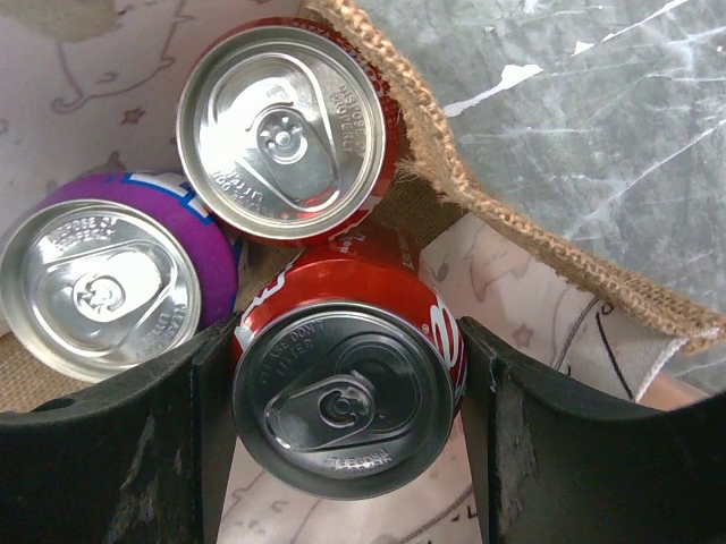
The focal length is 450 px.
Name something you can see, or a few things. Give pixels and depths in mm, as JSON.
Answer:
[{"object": "purple can", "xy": [96, 289], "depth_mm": 122}]

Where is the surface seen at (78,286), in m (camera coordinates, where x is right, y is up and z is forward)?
(-0.081, -0.005, 0.122)

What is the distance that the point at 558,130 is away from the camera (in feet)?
0.78

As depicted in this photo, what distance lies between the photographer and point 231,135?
0.12m

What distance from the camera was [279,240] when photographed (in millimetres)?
124

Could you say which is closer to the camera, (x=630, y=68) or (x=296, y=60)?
(x=296, y=60)

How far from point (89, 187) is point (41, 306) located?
3.6 cm

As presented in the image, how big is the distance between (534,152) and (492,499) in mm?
189

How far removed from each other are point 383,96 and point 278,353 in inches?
2.71

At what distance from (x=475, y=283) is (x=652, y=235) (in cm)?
15.3

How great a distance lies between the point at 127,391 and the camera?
0.256ft

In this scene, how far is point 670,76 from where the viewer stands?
0.23 meters

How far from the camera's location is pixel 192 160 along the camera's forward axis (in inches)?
4.55

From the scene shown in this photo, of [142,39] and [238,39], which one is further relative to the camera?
[142,39]

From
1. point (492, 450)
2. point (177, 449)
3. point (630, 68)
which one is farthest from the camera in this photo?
point (630, 68)

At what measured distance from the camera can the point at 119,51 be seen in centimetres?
13.1

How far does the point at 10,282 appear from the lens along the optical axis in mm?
120

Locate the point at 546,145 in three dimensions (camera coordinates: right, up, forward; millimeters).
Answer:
(94, 66, 238)
